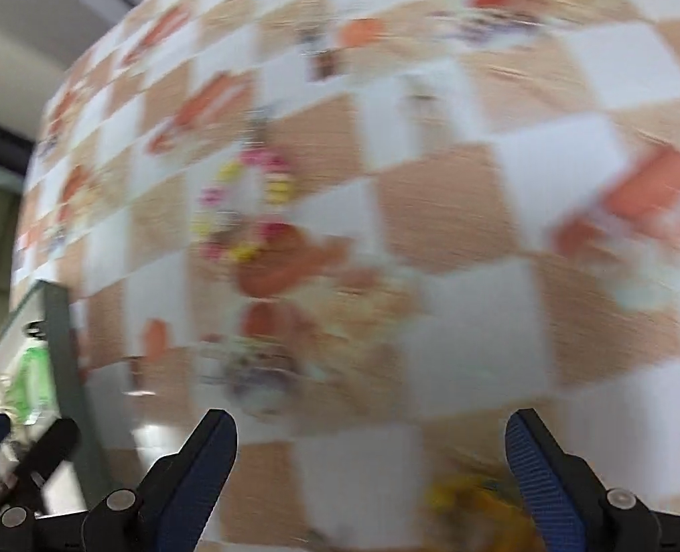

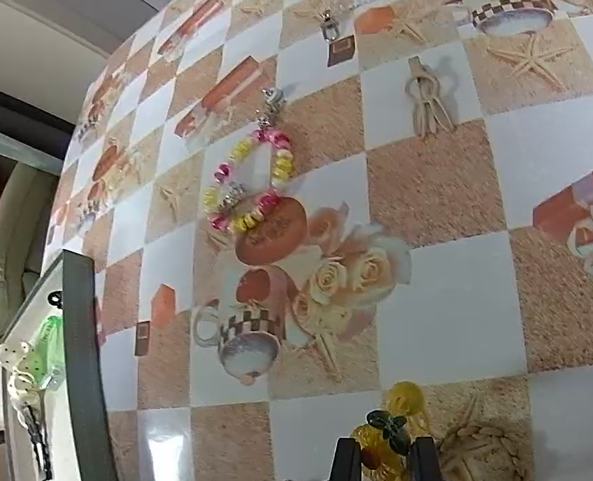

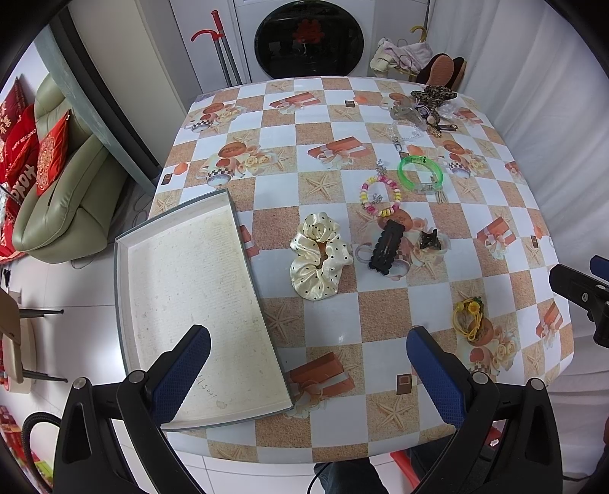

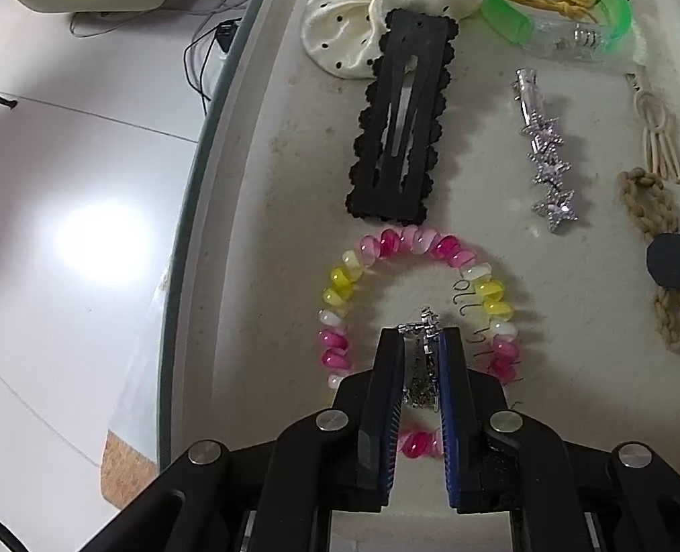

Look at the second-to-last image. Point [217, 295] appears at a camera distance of 28.0 cm.
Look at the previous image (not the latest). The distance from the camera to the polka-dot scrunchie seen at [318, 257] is 27.5 cm.
